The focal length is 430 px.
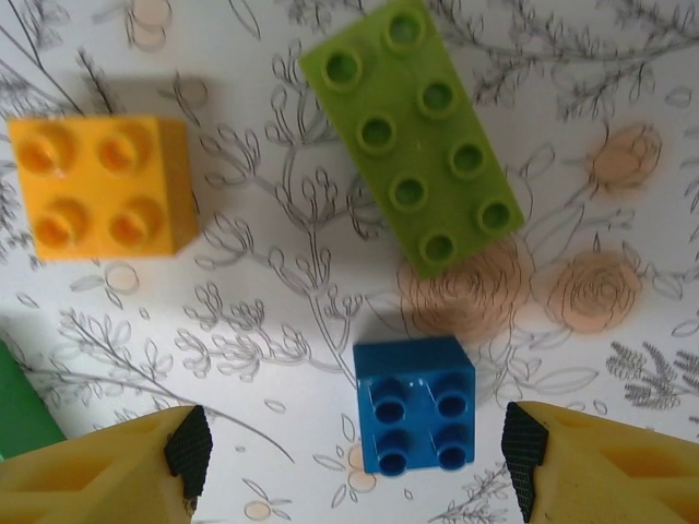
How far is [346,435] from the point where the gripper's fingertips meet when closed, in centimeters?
4.9

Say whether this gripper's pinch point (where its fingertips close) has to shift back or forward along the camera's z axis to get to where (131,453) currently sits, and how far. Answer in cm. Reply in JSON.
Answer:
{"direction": "back", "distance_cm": 2.4}

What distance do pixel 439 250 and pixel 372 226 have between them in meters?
0.021

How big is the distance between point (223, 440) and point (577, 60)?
0.150 metres

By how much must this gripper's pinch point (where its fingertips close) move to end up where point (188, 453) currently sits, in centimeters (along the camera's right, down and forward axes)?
(-3.4, 0.2, -1.0)

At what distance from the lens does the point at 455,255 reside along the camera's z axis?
0.349 ft

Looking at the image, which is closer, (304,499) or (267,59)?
(267,59)

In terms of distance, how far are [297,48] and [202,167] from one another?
39 mm

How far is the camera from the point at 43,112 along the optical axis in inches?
4.19

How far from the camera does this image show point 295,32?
104 millimetres

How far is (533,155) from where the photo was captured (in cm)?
11.6

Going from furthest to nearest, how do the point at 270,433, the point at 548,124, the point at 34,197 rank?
the point at 270,433 → the point at 548,124 → the point at 34,197

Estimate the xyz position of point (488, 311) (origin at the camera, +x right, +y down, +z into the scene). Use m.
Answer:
(0.041, 0.015, 0.128)

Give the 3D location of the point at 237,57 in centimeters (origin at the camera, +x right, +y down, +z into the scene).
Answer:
(-2.9, -5.1, 10.5)

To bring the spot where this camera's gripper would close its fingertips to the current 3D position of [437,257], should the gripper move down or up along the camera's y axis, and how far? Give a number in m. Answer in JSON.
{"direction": "up", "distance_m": 0.037}

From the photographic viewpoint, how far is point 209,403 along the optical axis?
132 millimetres

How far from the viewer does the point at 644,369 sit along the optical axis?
0.137 meters

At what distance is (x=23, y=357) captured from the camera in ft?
0.407

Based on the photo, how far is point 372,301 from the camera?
0.125m

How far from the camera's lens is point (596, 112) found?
0.114 m

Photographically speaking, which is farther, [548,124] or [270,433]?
[270,433]

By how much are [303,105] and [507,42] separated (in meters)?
0.054

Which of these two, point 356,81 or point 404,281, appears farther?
point 404,281

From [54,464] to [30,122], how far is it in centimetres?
6.9

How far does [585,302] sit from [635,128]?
0.168ft

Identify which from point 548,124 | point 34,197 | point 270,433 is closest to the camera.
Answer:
point 34,197

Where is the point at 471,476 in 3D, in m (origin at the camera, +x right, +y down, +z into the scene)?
(0.041, 0.074, 0.145)
